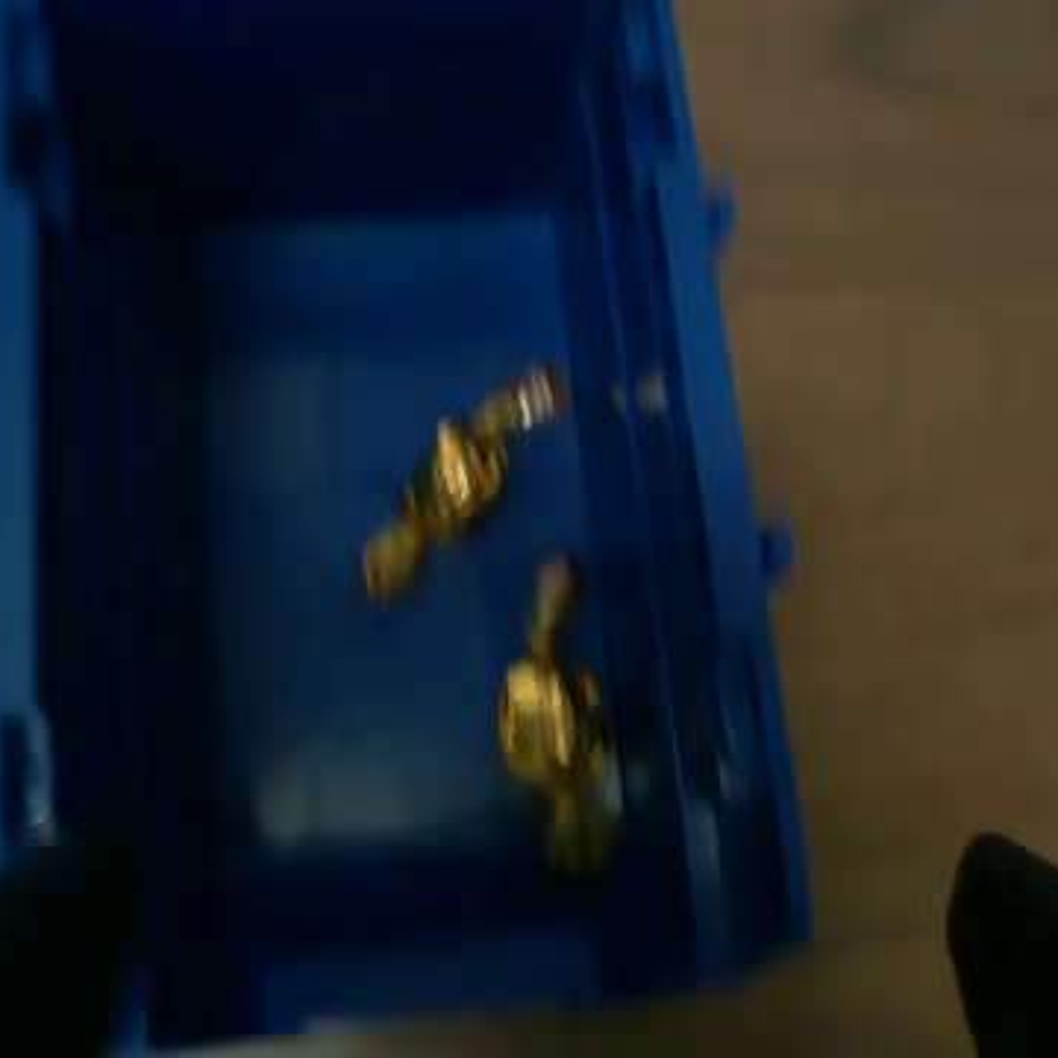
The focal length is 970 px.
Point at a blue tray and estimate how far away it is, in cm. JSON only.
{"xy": [224, 230], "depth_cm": 21.0}
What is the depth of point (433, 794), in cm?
19.3
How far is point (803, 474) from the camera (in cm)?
22.4
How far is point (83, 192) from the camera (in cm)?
14.7
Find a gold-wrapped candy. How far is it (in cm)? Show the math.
Location: (551, 718)
Edge pixels: (532, 622), (582, 873)
Apparent size = sqrt((582 - 532)^2 + (873 - 622)^2) = 256 px
Physical size: about 5.0 cm
Depth = focal length * physical size / apparent size = 970 * 5.0 / 256 = 18.9 cm
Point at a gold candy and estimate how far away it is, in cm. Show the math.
Location: (454, 486)
Edge pixels: (371, 592), (533, 371)
Apparent size = sqrt((533 - 371)^2 + (592 - 371)^2) = 274 px
Physical size: about 6.0 cm
Depth = focal length * physical size / apparent size = 970 * 6.0 / 274 = 21.2 cm
